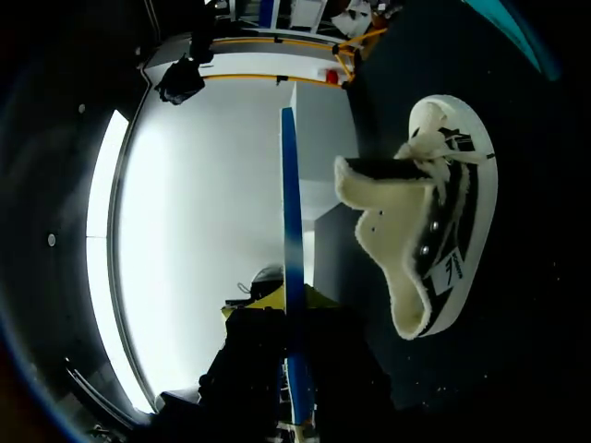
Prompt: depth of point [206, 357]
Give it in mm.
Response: approximately 1295 millimetres

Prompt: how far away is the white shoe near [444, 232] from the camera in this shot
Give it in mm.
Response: approximately 114 millimetres

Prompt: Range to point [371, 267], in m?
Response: approximately 0.336 metres

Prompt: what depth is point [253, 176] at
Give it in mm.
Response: approximately 1614 millimetres

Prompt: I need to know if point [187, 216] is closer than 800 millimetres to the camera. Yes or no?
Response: no

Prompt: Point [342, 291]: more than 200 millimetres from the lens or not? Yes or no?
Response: yes

